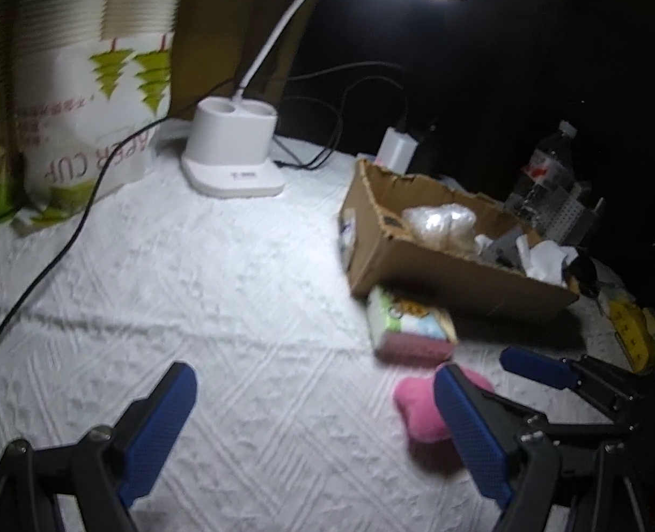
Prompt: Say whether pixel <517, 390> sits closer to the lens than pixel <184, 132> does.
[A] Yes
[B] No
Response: A

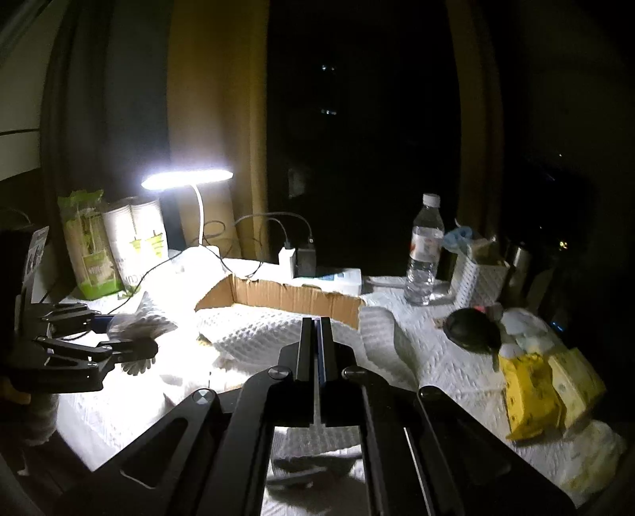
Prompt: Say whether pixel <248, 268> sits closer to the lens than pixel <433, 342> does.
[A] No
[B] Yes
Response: A

